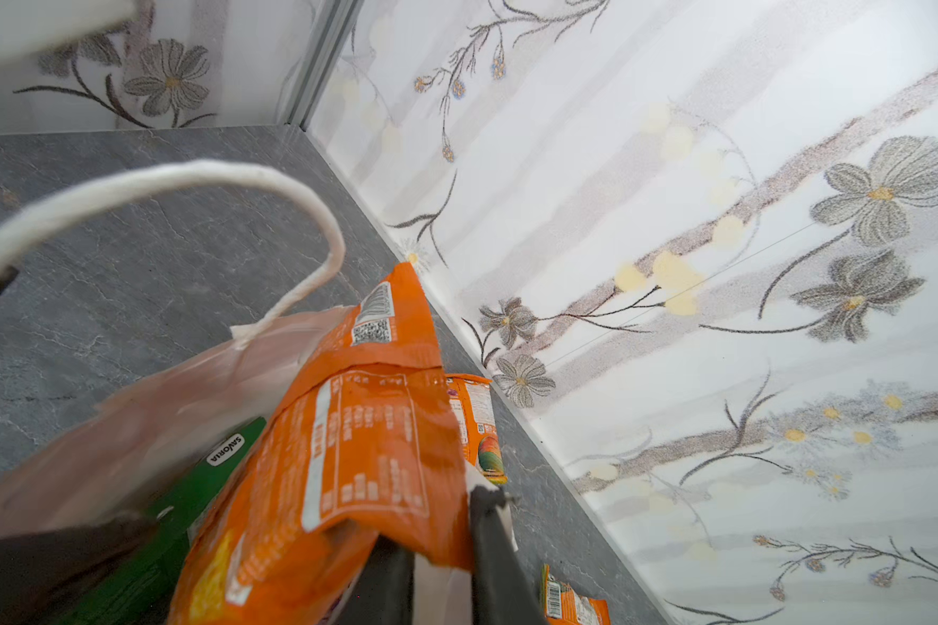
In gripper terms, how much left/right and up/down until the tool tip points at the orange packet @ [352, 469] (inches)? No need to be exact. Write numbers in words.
Left: one inch, up: one inch.
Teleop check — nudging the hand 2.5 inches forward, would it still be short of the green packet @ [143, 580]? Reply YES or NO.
NO.
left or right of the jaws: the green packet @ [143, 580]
Left.
